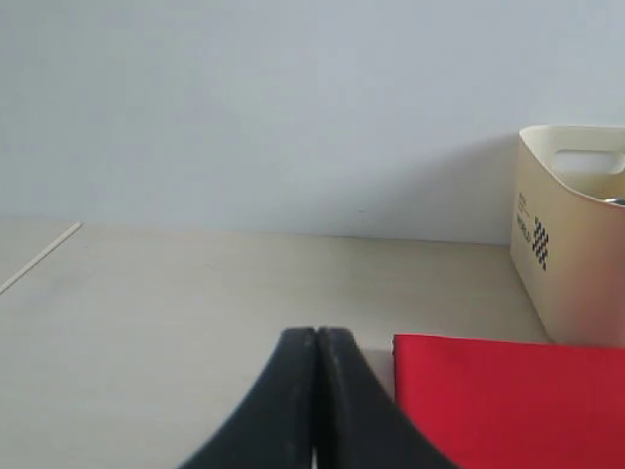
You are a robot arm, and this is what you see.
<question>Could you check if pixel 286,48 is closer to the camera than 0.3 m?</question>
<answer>no</answer>
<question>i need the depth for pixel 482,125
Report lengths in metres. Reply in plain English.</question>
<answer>Pixel 482,125 is at a depth of 0.608 m.</answer>
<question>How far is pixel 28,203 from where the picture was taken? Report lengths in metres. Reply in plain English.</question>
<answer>Relative to the camera, pixel 28,203 sits at a depth of 0.698 m.</answer>
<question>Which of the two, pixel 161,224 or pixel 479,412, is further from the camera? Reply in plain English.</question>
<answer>Of pixel 161,224 and pixel 479,412, the more distant from the viewpoint is pixel 161,224.</answer>
